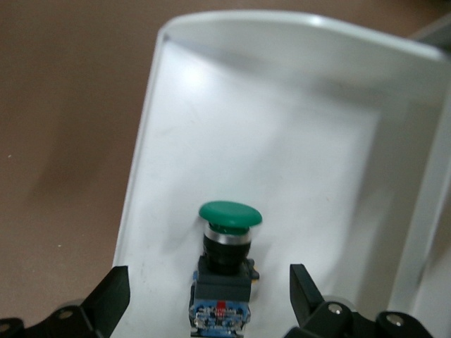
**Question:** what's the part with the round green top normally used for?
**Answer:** Pressing to switch or start equipment

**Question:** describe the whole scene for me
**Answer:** A white, open container with a rounded edge sits on a plain brown surface and fills most of the view. A push-button switch with a green mushroom-shaped cap and a dark body is near the bottom center. Two black gripper fingers reach in from the lower left and lower right, one on each side of it.

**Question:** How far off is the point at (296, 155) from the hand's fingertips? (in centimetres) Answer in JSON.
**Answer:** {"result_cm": 11.3}

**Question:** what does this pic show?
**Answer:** A wrist-camera view of a gripper with its two black fingers on either side of a green-capped push button, over a white container on a brown surface.

